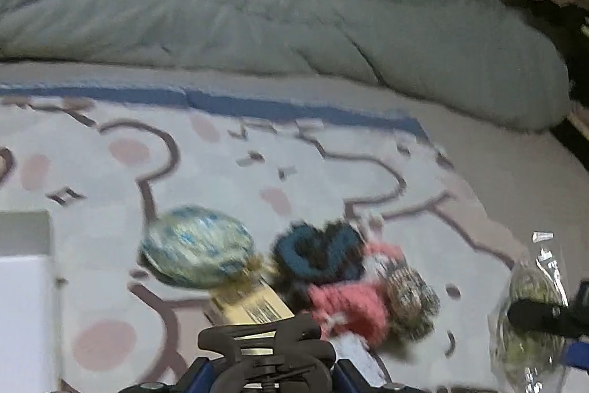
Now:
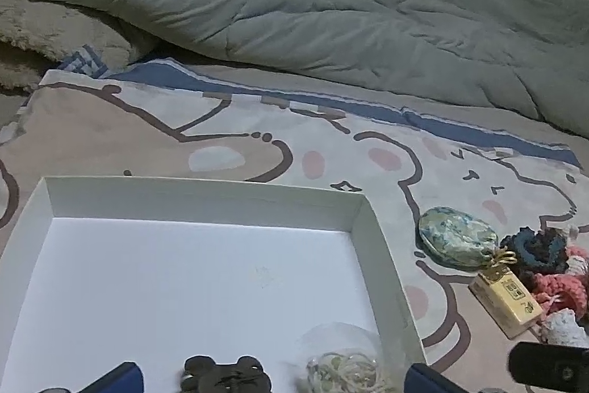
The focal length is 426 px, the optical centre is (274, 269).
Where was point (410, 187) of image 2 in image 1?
[153, 184]
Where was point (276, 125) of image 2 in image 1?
[10, 129]
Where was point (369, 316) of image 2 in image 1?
[47, 366]
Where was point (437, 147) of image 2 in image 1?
[210, 128]
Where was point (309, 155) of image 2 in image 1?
[33, 161]
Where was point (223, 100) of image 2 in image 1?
out of view
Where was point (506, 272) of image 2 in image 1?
[258, 289]
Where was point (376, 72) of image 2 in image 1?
[165, 48]
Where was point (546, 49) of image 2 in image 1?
[394, 9]
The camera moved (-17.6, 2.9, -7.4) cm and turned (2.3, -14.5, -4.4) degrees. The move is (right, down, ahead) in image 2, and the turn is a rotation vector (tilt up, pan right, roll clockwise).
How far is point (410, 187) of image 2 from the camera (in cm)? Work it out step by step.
Same point in image 1: (153, 184)
Lens distortion: too large to triangulate
Estimated depth ≈ 50.0 cm
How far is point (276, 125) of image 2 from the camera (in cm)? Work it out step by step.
Same point in image 1: (10, 129)
Lens distortion: too large to triangulate
Estimated depth ≈ 52.0 cm
